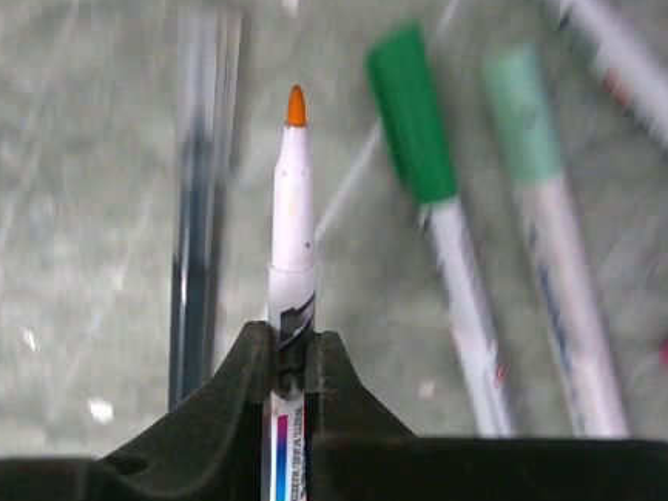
the spot at [241, 28] vs the spot at [415, 404] farther:
the spot at [415, 404]
estimated depth of the spot at [374, 40]:
158 mm
the spot at [205, 178] distance from viewpoint:
172 mm
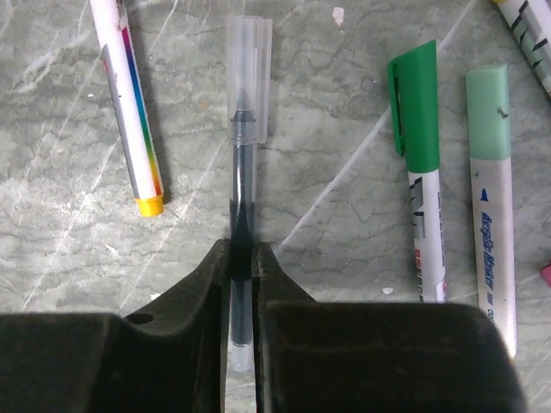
the spot at [232, 327] vs the spot at [343, 21] farther:
the spot at [232, 327]
estimated depth of the spot at [525, 178]:
142 mm
the spot at [490, 144] distance from viewpoint:
127 mm
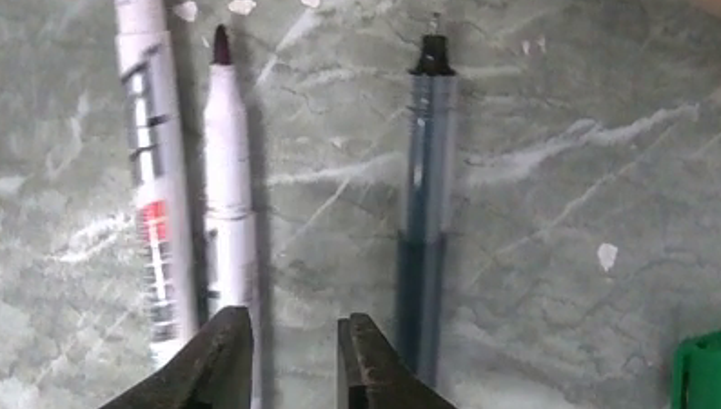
estimated depth of the spot at [600, 46]:
143 mm
the spot at [55, 166] distance from viewpoint:
163 mm
